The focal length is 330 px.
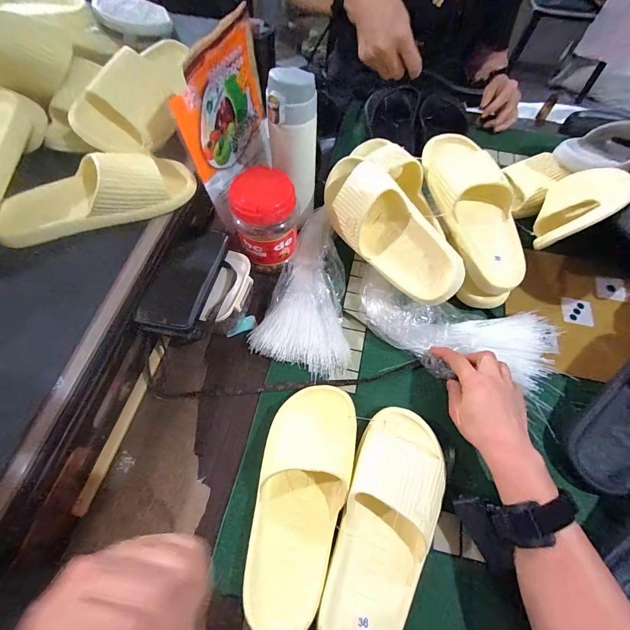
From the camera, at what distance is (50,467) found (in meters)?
0.34

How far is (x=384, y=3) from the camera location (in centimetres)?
46.9

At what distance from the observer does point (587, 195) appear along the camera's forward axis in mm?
483

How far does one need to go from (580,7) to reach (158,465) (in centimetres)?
240.5

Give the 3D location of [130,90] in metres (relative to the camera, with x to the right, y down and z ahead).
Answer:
(-0.253, -0.308, 0.459)

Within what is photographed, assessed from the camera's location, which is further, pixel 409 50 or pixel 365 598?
pixel 409 50

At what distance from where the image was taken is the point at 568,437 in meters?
0.41

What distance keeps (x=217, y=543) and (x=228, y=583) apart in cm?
3.8

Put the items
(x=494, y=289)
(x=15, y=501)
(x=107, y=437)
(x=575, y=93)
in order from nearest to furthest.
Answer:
1. (x=15, y=501)
2. (x=107, y=437)
3. (x=494, y=289)
4. (x=575, y=93)

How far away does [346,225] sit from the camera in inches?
18.01

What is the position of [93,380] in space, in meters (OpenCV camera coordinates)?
(-0.246, 0.073, 0.372)

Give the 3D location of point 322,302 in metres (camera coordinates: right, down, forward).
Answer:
(0.011, -0.018, 0.480)

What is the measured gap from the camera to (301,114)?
41.7cm

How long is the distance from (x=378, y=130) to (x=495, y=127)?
0.25 m

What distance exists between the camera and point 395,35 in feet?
1.56

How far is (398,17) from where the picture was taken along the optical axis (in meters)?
0.47

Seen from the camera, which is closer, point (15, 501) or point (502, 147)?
point (15, 501)

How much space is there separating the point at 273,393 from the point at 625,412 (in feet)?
1.43

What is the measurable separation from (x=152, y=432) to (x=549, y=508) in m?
0.44

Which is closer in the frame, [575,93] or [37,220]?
[37,220]

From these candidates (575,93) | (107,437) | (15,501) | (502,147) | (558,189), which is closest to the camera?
(15,501)

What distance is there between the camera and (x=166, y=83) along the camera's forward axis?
0.51m

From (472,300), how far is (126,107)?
22.02 inches
